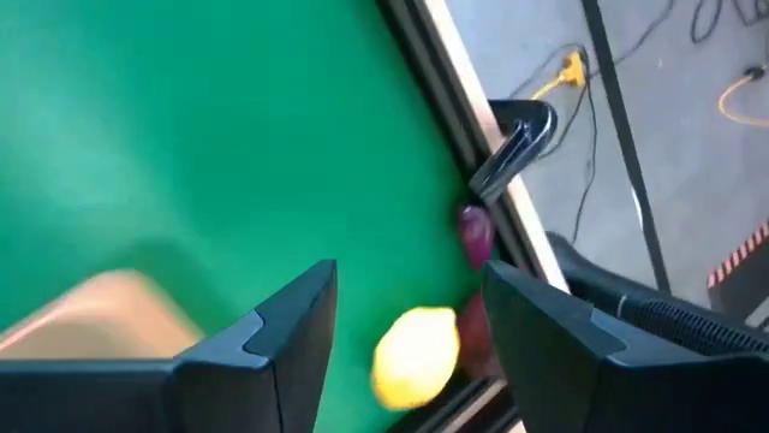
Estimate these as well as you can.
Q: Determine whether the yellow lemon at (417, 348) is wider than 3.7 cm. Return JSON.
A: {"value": true}
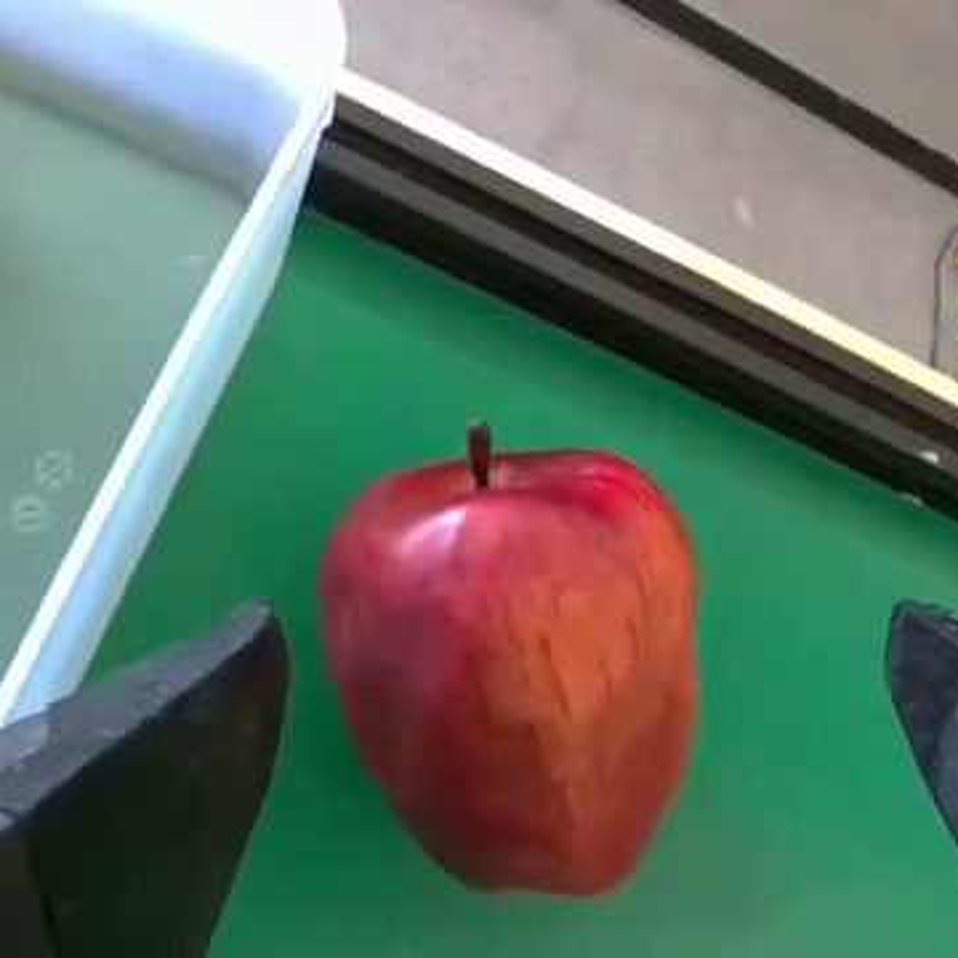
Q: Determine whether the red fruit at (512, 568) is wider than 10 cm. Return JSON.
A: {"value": false}
